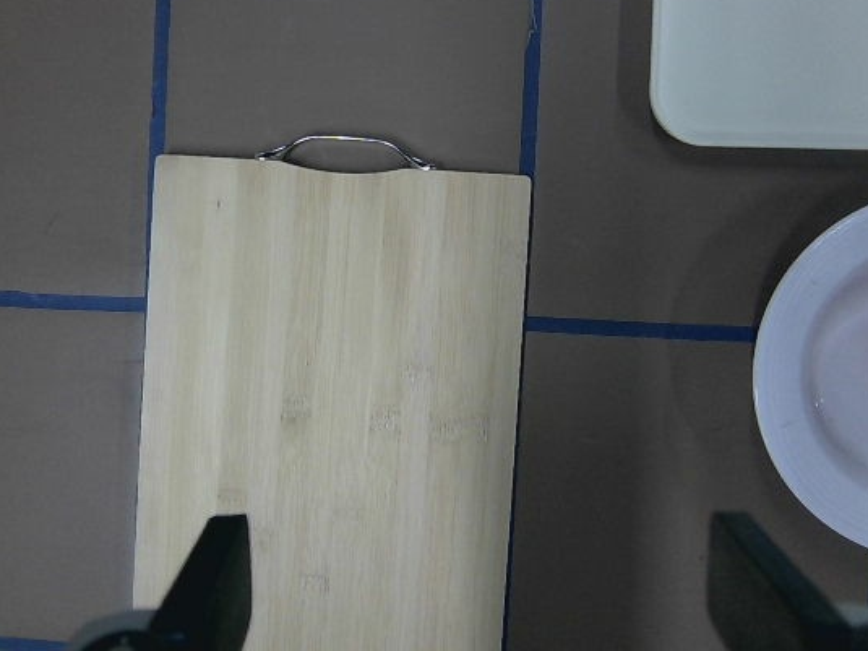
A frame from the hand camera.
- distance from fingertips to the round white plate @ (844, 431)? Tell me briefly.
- About 407 mm straight-line.
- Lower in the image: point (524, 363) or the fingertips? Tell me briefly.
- In the image, the fingertips appear lower than point (524, 363).
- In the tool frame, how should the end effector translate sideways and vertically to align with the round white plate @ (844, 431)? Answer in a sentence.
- Shift 255 mm right and 82 mm down.
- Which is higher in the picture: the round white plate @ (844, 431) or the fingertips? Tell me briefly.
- The round white plate @ (844, 431) is higher in the picture.
